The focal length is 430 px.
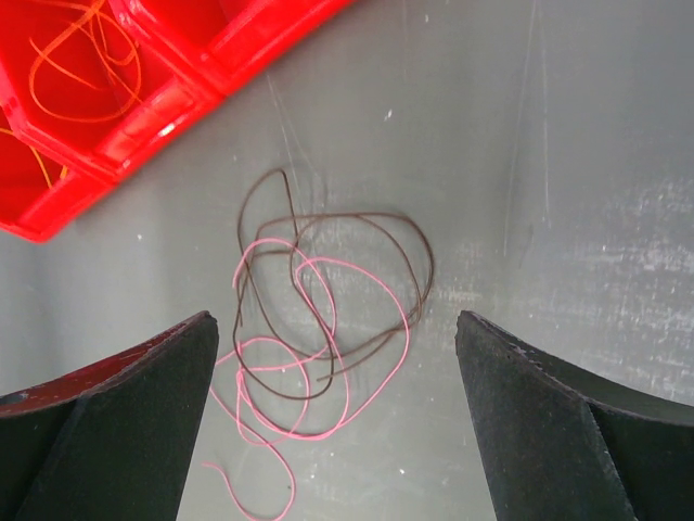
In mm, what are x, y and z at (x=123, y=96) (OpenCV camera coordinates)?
(-173, -129, 324)

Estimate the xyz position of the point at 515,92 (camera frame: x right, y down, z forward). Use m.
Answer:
(0.089, -0.091, 0.223)

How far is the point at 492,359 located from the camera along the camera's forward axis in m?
0.114

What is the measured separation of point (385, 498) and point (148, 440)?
0.859 feet

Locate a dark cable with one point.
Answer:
(425, 266)

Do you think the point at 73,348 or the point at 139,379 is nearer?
the point at 139,379

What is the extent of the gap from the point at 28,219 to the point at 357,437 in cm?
31.7

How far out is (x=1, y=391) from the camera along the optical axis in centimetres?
51.3

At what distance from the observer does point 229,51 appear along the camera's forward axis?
0.791ft

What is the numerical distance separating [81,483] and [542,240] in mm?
227

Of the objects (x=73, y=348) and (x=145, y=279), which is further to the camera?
(x=73, y=348)

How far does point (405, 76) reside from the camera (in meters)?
0.245

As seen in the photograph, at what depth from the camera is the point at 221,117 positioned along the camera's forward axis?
30.3cm

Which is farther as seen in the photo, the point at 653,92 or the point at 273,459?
the point at 273,459

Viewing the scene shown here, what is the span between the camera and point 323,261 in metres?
0.291

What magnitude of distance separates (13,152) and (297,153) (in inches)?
10.53

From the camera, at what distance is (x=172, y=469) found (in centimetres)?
10.8

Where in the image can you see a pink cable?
(403, 326)

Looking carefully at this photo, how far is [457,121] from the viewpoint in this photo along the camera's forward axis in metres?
0.238
